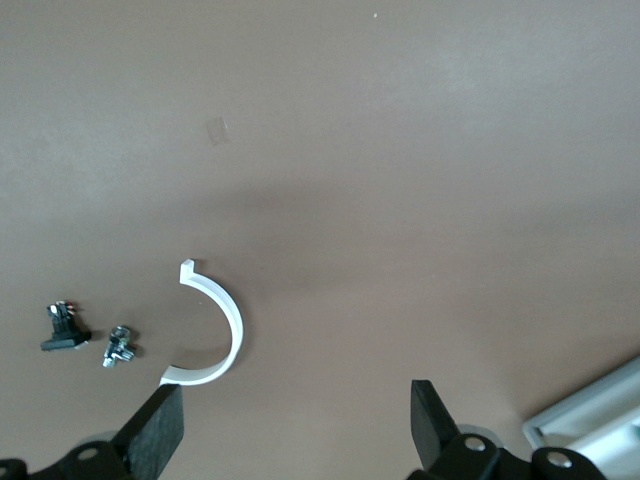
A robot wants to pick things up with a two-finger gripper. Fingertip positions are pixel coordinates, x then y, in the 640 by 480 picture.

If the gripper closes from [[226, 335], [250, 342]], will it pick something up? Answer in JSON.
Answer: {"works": true}

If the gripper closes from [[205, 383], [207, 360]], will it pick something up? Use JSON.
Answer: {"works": true}

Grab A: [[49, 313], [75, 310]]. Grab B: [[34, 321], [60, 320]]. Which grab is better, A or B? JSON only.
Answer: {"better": "A", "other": "finger_hits_object"}

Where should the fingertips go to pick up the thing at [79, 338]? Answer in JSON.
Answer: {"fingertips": [[39, 338], [86, 320]]}

